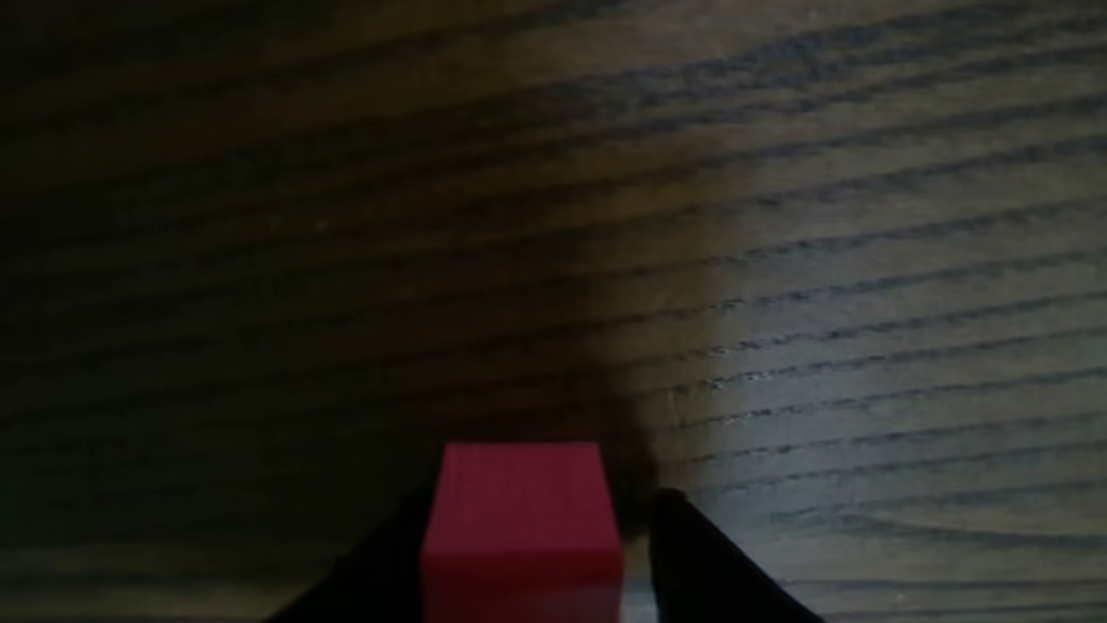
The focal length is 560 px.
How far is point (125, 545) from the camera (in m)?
0.100
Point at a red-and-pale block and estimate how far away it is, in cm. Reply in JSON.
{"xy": [521, 561], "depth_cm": 7.3}
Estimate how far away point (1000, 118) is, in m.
0.086
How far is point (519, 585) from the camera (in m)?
0.074
